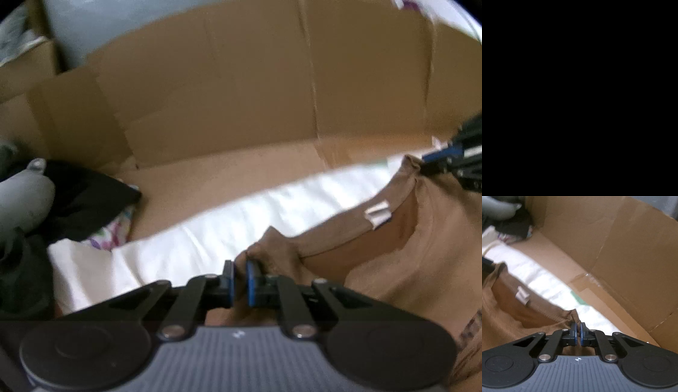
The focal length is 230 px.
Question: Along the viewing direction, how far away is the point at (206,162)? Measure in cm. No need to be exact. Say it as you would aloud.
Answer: thirty-two centimetres

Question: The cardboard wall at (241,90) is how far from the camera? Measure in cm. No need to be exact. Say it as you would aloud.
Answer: twenty-seven centimetres

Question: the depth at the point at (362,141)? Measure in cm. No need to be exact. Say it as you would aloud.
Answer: twenty-nine centimetres

